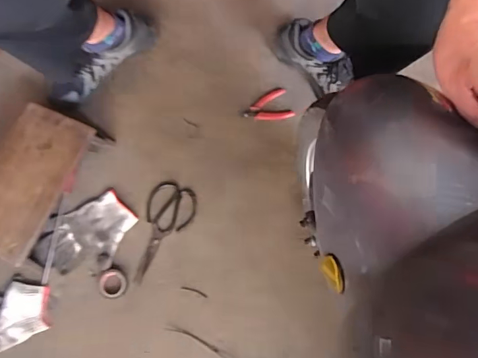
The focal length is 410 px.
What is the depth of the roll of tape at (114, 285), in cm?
87.0
